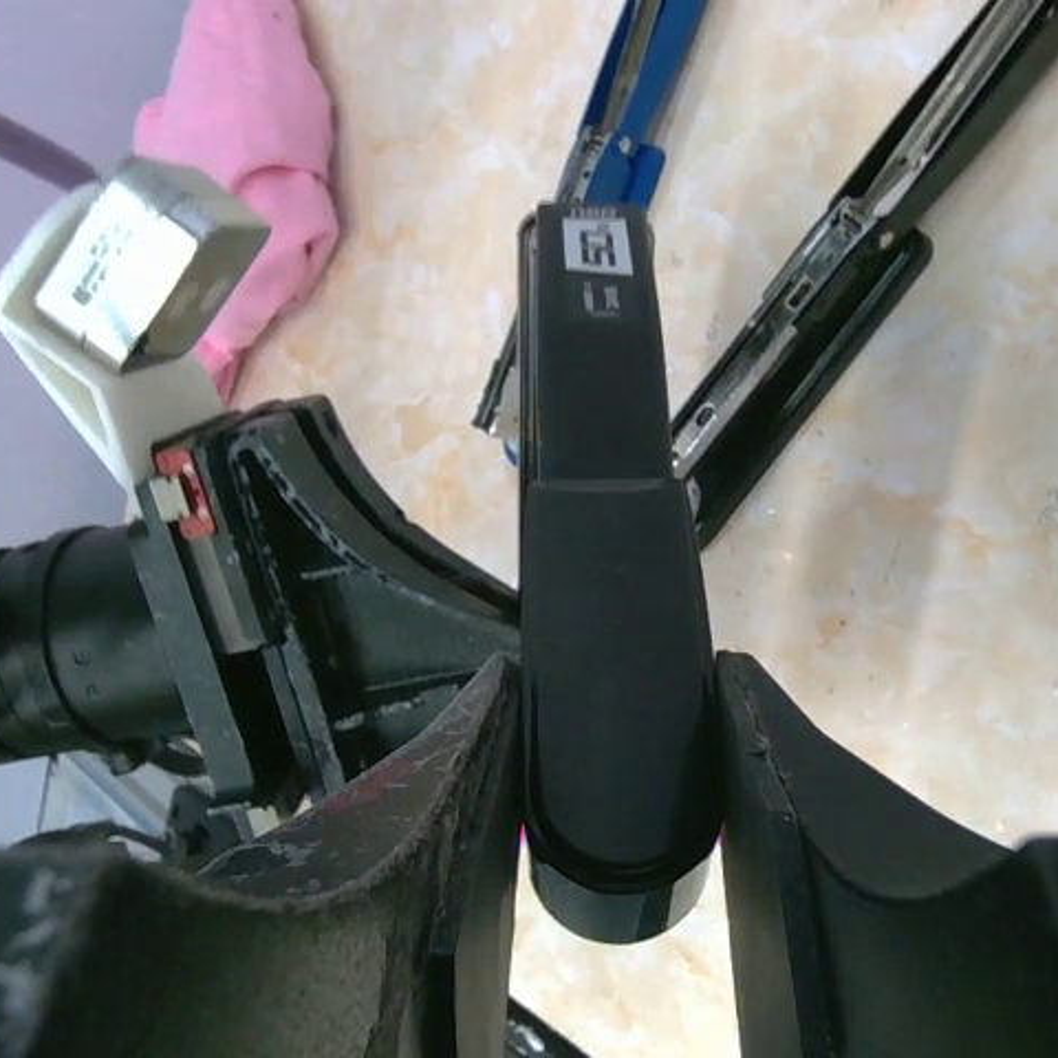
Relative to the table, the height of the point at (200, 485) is 21.3cm.
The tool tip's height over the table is 19.9cm.
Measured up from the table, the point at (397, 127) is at 0.0cm.
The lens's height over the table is 31.5cm.
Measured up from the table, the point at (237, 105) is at 5.4cm.
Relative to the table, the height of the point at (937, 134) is 2.4cm.
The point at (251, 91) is 4.8cm above the table.
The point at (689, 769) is 21.3cm above the table.
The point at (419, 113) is 0.0cm above the table.
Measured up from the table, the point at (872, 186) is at 2.3cm.
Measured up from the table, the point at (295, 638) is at 18.8cm.
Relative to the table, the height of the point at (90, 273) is 23.6cm.
